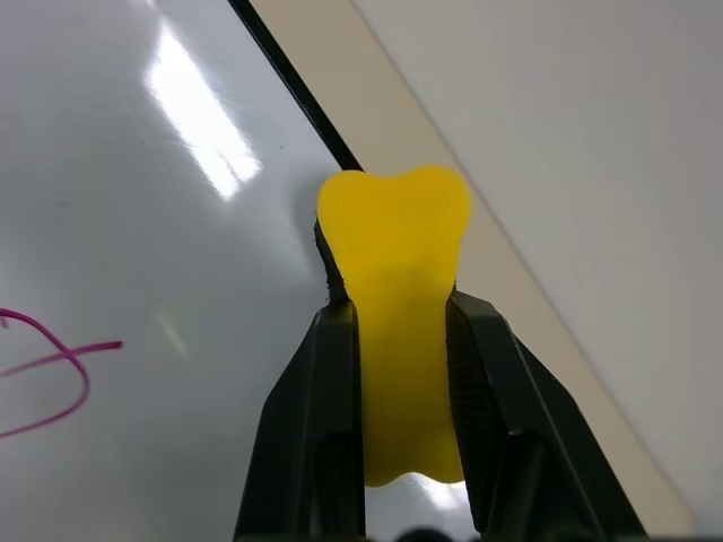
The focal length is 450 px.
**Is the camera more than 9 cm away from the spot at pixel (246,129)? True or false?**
True.

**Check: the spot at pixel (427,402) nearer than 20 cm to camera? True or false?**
True.

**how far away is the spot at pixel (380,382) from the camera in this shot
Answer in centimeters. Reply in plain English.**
Roughly 8.9 cm.

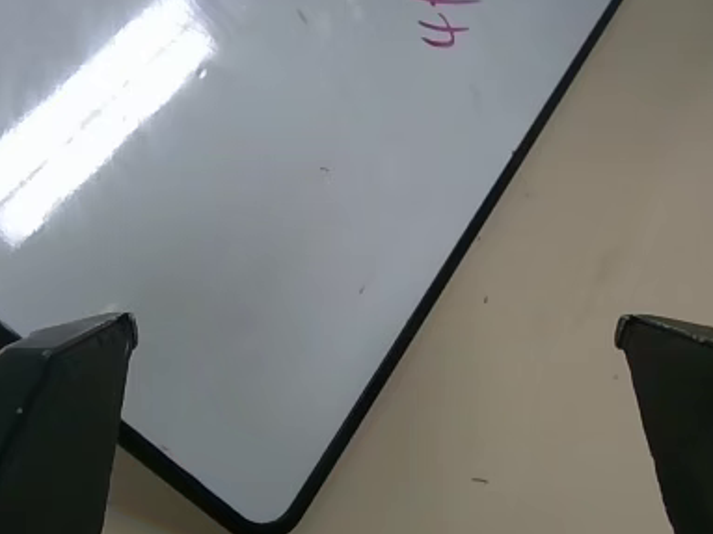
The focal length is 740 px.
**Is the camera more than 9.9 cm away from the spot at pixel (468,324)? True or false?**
True.

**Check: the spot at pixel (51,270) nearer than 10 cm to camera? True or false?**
False.

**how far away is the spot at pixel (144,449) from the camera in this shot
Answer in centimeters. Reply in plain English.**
Roughly 15.4 cm.

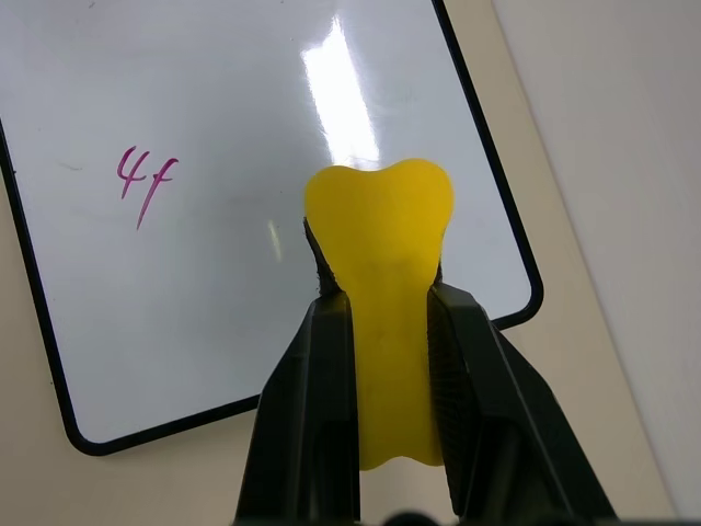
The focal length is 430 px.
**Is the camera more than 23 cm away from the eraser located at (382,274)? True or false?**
False.

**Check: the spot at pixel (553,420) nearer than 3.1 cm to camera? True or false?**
False.

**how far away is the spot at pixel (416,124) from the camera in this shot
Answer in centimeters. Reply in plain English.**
Roughly 19.6 cm.

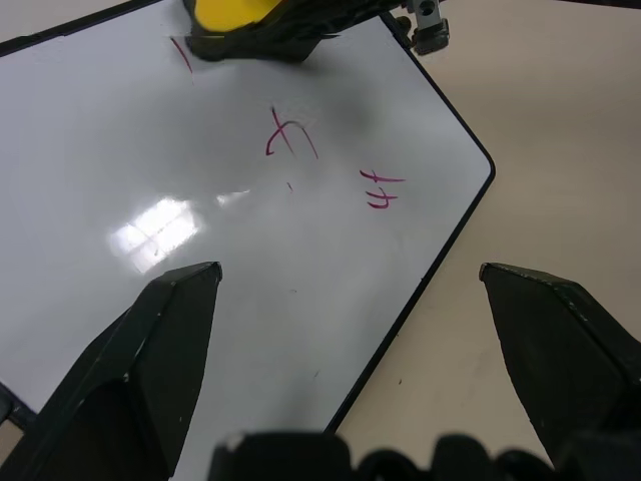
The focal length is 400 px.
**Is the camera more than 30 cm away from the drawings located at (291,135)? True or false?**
False.

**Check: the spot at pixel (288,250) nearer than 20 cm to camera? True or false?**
True.

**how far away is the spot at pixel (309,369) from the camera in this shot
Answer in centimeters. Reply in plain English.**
Roughly 14.4 cm.

